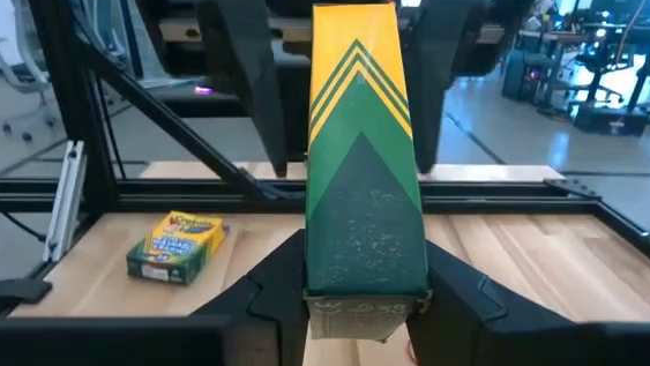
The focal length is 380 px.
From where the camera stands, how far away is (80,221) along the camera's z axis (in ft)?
1.652

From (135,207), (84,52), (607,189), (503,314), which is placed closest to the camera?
(503,314)

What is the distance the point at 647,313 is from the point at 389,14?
451 mm

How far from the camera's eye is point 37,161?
2.699 meters

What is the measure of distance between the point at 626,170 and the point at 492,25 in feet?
11.533

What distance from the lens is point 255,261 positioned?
1.453ft

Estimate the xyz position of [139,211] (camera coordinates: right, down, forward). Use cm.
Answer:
(-26.5, 4.1, 53.2)

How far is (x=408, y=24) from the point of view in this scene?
18.1 centimetres

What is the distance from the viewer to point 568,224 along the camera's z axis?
53.5 centimetres

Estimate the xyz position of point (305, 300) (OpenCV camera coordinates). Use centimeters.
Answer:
(-0.4, 2.5, 7.9)

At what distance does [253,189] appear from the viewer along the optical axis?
533 mm

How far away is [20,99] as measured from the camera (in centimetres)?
353.9

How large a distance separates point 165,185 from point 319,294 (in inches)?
21.65

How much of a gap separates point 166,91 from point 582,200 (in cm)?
89.5

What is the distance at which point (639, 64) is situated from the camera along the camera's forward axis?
388.7 centimetres

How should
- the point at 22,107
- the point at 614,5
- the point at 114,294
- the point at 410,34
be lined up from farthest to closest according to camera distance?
the point at 614,5
the point at 22,107
the point at 114,294
the point at 410,34

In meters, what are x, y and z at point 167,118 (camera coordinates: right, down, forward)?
(-0.201, -0.083, 0.477)

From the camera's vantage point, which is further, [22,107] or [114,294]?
[22,107]

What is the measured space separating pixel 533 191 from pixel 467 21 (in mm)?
516

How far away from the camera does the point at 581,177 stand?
2737mm

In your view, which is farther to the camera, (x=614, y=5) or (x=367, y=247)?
(x=614, y=5)

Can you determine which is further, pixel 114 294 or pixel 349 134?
pixel 114 294

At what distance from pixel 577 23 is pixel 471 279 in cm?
507.2
